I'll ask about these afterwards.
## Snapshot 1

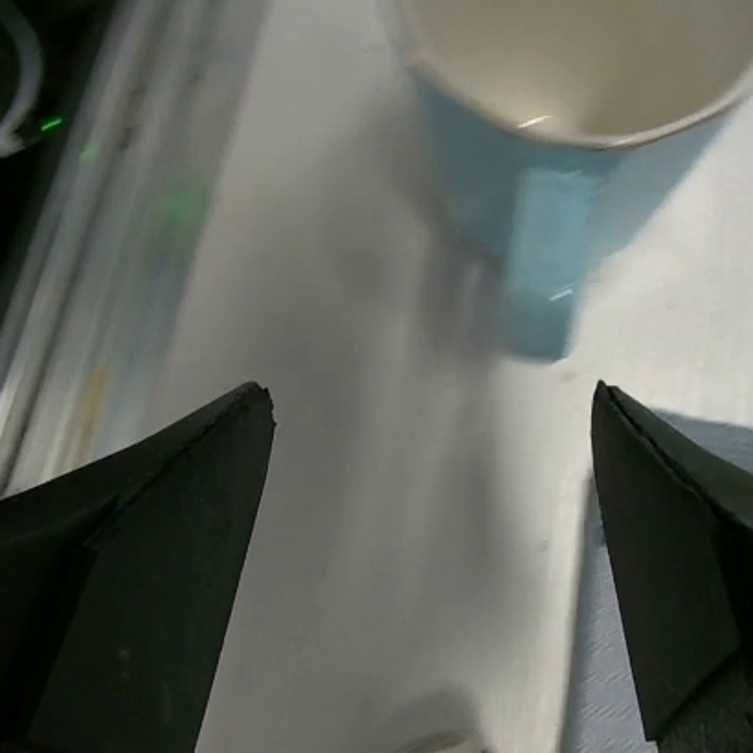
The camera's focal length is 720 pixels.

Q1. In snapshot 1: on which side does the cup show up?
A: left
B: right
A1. B

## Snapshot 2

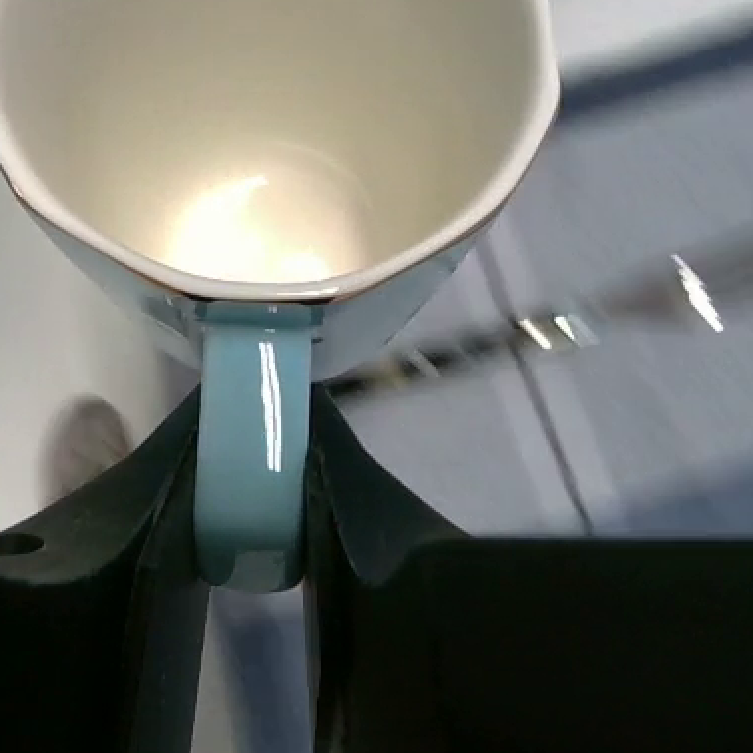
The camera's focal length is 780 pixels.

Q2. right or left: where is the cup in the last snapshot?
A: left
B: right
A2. A

